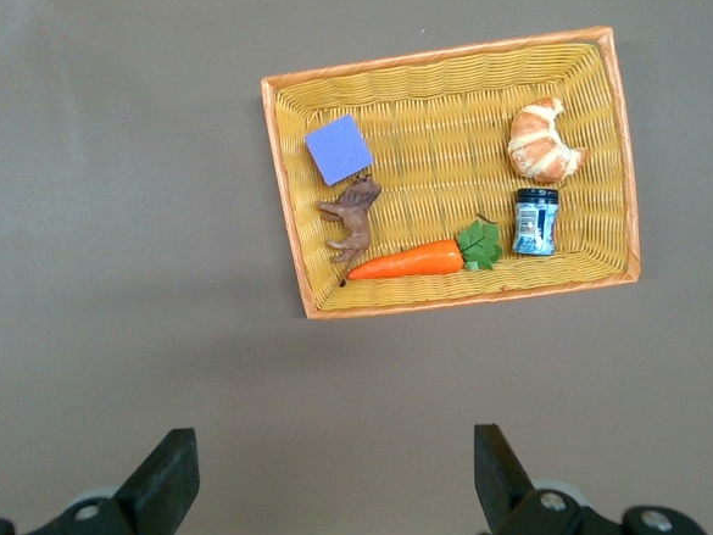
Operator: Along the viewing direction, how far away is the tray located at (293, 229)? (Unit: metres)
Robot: 0.543 m
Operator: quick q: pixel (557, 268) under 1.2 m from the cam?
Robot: yes
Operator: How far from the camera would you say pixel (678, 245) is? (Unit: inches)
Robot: 22.6 in
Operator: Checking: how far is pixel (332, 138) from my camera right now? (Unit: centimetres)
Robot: 52.5 cm
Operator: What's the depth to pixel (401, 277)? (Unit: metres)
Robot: 0.593 m
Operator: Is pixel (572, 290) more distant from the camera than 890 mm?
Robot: no
